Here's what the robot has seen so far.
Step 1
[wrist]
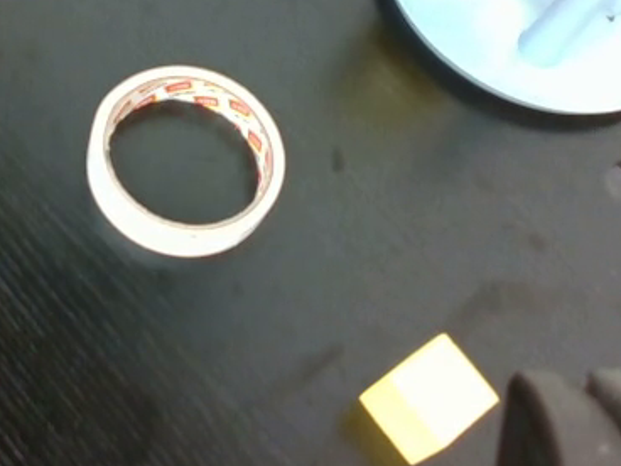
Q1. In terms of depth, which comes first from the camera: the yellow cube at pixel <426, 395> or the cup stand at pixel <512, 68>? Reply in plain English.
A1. Between the yellow cube at pixel <426, 395> and the cup stand at pixel <512, 68>, the one more in the foreground is the yellow cube.

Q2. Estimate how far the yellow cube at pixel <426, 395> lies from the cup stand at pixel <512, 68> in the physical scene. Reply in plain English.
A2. The distance from the cup stand at pixel <512, 68> to the yellow cube at pixel <426, 395> is 0.223 m.

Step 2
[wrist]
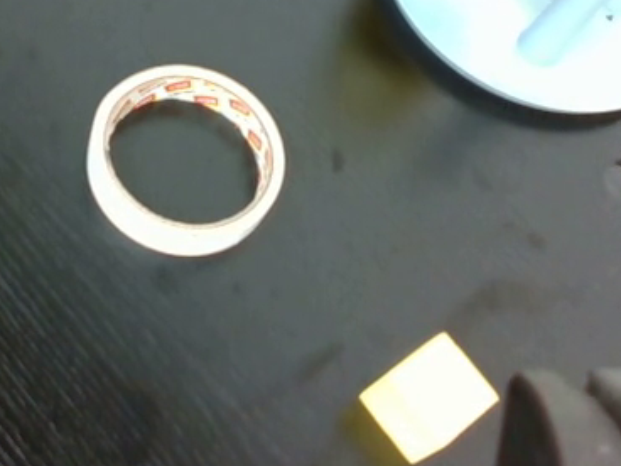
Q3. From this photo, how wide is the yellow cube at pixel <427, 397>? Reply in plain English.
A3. The yellow cube at pixel <427, 397> is roughly 0.047 m across.

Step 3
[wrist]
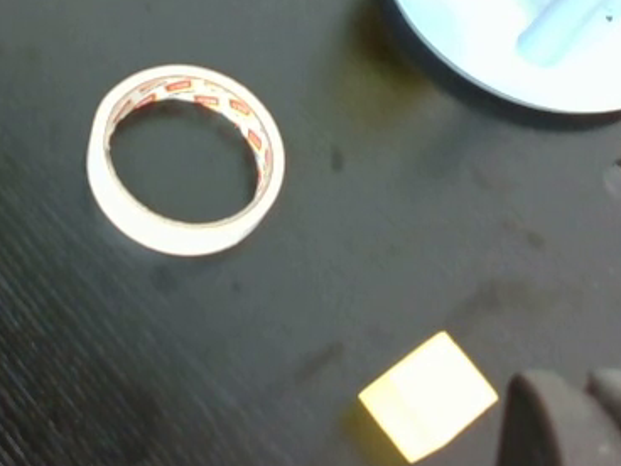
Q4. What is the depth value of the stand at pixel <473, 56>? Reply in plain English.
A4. The stand at pixel <473, 56> lies at roughly 0.565 m from the camera.

